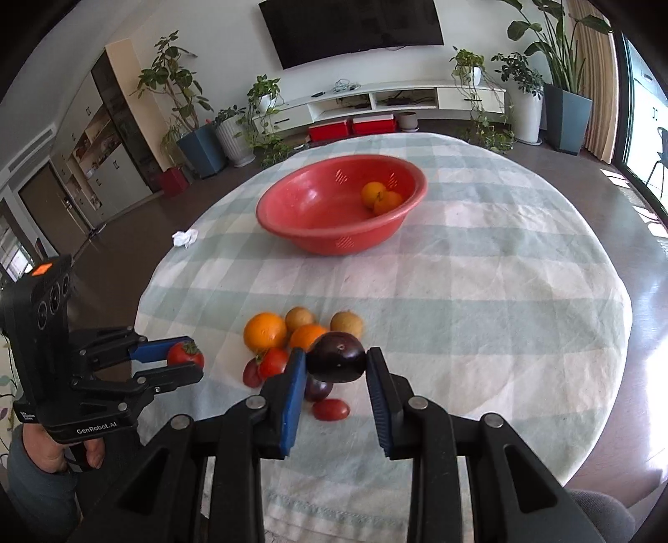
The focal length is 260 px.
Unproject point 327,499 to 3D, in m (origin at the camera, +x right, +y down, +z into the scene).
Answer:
(-0.005, 0.141, 0.130)

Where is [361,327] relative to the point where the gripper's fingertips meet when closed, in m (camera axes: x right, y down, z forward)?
(0.021, -0.006, 0.073)

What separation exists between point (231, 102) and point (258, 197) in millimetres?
2305

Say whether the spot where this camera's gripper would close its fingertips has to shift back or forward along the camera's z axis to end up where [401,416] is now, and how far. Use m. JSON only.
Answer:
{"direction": "back", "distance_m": 0.057}

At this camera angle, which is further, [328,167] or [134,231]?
[134,231]

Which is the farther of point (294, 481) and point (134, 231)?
point (134, 231)

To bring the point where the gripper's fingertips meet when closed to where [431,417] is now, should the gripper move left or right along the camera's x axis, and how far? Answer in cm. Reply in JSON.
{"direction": "right", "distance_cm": 2.9}

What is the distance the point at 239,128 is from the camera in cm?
186.0

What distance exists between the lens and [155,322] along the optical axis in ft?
0.984

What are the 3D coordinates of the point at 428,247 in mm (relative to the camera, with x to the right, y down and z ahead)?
(98, -44, 254)

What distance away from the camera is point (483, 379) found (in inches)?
6.24

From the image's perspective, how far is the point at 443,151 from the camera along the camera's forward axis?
401mm

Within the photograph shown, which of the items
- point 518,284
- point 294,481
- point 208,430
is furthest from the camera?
point 518,284

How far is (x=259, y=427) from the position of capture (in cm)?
7.1

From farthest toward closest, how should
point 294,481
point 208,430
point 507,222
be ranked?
point 507,222 > point 294,481 > point 208,430

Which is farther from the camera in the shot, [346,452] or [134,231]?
[134,231]

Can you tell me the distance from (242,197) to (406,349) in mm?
426

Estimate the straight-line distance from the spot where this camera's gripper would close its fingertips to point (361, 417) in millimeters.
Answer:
70

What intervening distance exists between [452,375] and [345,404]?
82mm

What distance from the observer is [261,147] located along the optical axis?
2013 millimetres

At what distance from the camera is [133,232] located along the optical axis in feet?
7.072

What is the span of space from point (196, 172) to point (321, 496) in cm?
312.9

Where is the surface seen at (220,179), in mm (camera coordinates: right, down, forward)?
(-1090, -1058, 2111)

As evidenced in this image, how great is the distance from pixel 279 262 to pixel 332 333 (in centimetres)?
19.9

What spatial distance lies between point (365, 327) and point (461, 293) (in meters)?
0.094

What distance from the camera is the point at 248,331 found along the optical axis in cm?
20.7

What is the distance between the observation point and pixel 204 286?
1.032 ft
